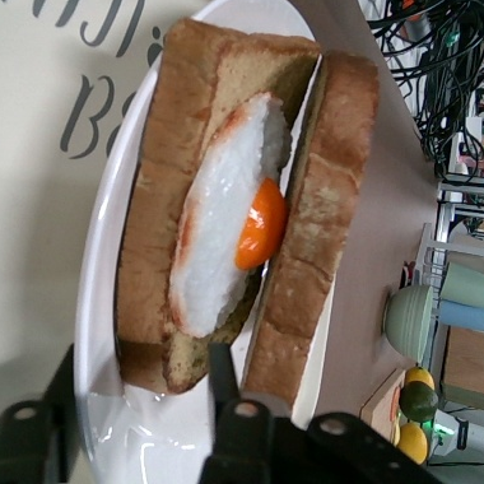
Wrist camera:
the fried egg left/right of gripper - right
in-hand camera vertical offset from the tool axis to the white plate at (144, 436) - down by 1.3 in
Gripper-view vertical move to the fried egg - up
TCP to the white plate along tool axis - 0.7 in
